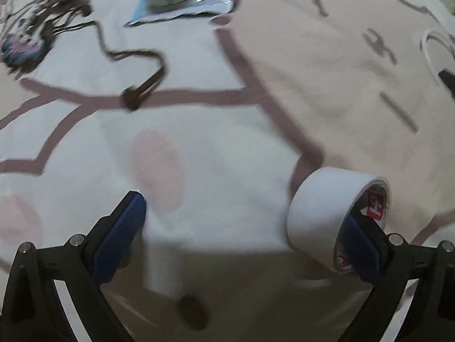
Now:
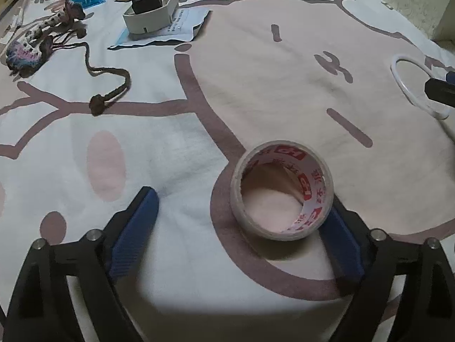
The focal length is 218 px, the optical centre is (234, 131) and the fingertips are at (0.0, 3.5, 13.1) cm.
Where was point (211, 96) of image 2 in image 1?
[271, 80]
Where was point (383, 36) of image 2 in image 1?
[412, 11]
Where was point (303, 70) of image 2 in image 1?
[354, 50]
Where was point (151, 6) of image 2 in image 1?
out of view
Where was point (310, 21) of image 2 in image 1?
out of view
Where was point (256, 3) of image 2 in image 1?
out of view
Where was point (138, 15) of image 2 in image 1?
out of view
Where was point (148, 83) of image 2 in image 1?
[189, 66]
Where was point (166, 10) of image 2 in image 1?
out of view
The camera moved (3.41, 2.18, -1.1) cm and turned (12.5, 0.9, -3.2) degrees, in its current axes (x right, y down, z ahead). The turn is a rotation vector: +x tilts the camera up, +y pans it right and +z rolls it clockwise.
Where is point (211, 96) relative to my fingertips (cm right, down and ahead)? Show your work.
In image 1: (271, 80)
Lens distortion: small
Without the rotation = (271, 80) rotated by (-12.5, -0.9, 3.2) degrees = (268, 130)
Shift in x = 268 - 211 = 57 px
Pixels from centre = 268 - 234 = 34 px
Depth = (focal length · move right - pixels from centre · move ahead) / shift = (218 · 3.41 - 34 · (-1.1)) / 57 = (743.38 - (-37.4)) / 57 = 780.78 / 57 = 13.7 cm
Right of the camera = (x - centre x) · depth / focal length = (211 - 234) · 13.7 / 218 = -1.4 cm
Down from the camera = (y - centre y) · depth / focal length = (96 - 131) · 13.7 / 218 = -2.2 cm
Offset = (right, down, depth) - fingertips = (-1.4, -2.2, 13.7) - (0.0, 3.5, 13.1) = (-1.4, -5.7, 0.6) cm
Between the fingers? no
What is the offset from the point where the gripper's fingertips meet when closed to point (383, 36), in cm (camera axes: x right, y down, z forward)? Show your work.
In image 1: (412, 11)
Lens distortion: too large to triangulate
Depth ≈ 19.5 cm
Right of the camera ≈ 17.7 cm
Down from the camera ≈ -11.2 cm
Offset = (right, down, depth) - fingertips = (17.7, -11.2, 19.5) - (0.0, 3.5, 13.1) = (17.7, -14.7, 6.4) cm
Between the fingers? no
